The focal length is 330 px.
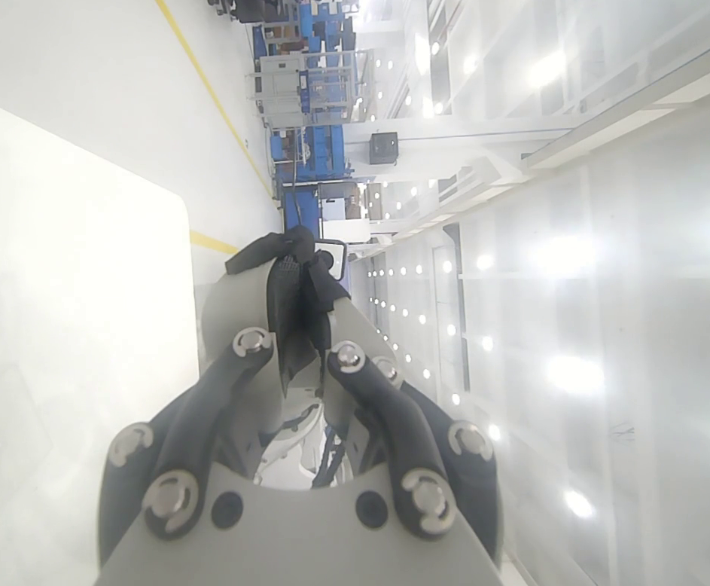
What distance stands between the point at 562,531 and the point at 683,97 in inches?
209.77

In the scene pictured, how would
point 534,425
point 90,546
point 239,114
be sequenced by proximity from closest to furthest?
point 90,546
point 239,114
point 534,425

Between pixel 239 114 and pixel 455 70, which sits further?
pixel 455 70

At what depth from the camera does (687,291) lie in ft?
12.332

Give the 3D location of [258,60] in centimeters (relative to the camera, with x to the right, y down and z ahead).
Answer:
(-149.7, -355.0, 471.2)

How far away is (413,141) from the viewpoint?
4999mm

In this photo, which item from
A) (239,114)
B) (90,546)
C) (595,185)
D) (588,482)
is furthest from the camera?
(588,482)

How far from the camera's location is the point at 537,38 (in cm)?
467.7

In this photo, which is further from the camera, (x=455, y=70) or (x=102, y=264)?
(x=455, y=70)

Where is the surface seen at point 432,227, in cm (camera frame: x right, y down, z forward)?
(155.4, -142.4, 735.8)

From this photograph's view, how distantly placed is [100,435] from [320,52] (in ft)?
19.142

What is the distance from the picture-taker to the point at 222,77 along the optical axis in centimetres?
322.2

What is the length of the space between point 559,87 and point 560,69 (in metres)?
0.209

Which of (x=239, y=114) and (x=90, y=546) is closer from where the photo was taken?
(x=90, y=546)

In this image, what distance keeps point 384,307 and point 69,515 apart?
7.374 metres

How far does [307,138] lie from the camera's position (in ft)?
17.985

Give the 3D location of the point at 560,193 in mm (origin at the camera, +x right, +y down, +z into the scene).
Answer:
(2632, -1348, 4791)

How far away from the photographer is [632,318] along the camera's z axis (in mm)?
4206

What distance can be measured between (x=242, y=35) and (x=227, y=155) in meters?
2.320

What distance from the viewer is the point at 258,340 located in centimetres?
9.1

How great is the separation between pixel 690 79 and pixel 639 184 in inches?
39.87

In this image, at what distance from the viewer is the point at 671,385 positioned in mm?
3973

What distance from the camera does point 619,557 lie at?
464.0 cm
